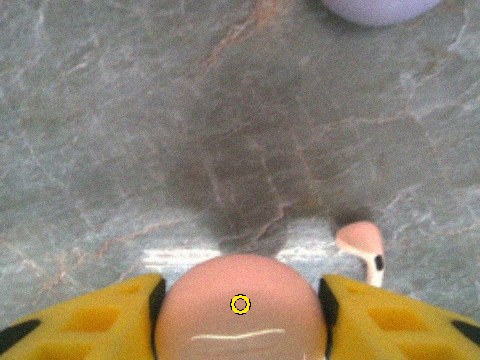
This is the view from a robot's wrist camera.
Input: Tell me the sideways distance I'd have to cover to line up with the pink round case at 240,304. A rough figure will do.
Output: Left: 1 mm.
